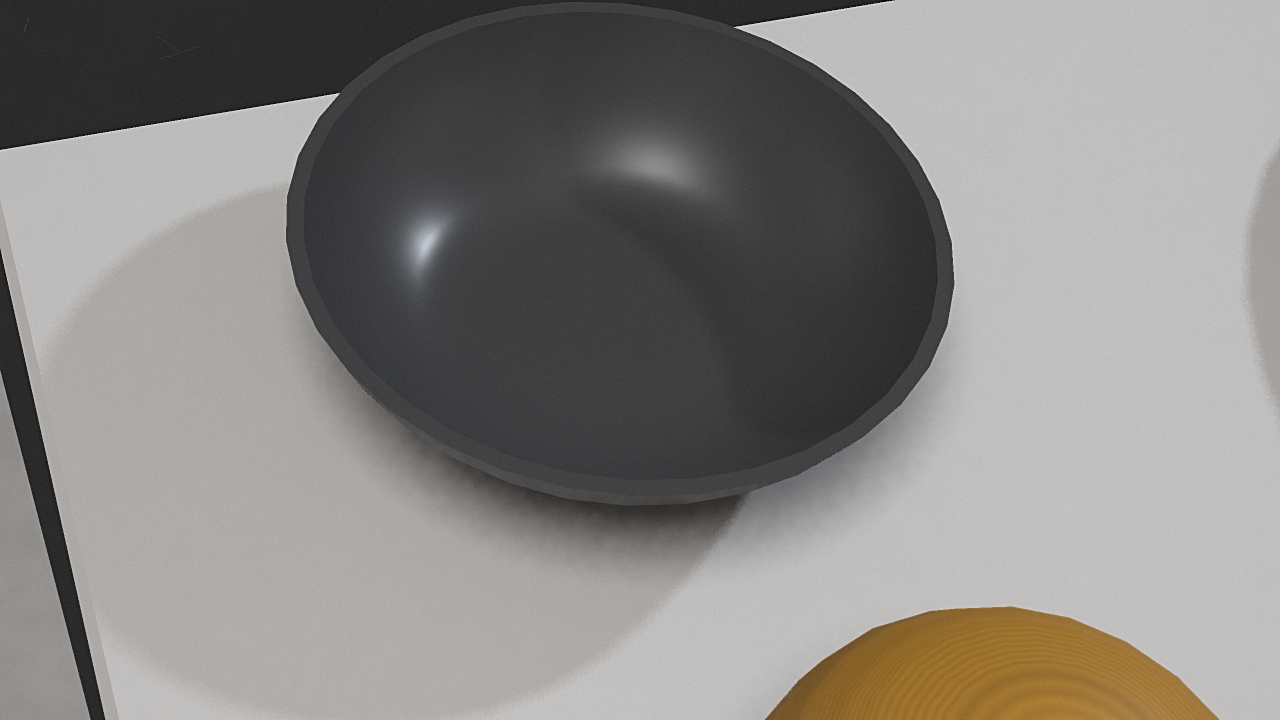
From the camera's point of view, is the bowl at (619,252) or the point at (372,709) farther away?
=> bowl at (619,252)
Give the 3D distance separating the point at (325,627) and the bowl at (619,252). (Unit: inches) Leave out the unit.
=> 3.8
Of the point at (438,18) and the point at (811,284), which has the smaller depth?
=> point at (811,284)
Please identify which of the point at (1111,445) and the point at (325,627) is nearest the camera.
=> point at (325,627)
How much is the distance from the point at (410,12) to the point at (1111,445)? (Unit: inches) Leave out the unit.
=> 10.4
